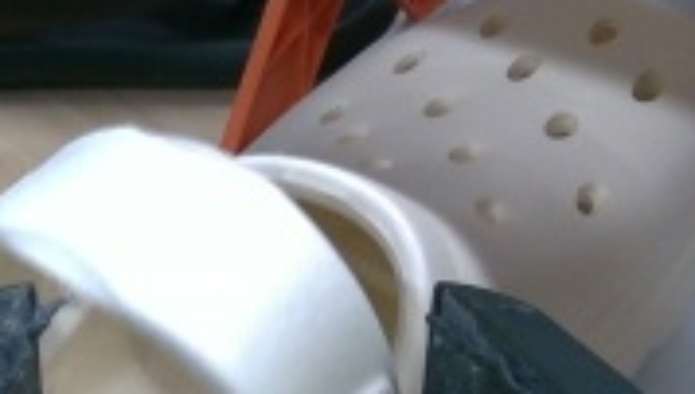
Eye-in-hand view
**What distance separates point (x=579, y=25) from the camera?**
22.0 centimeters

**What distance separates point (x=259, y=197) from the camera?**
12.4 centimeters

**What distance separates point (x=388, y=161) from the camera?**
19.9 centimeters

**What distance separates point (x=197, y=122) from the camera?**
32.7 centimeters

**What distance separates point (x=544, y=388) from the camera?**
8.3 centimeters

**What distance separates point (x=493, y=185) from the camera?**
19.2 centimeters

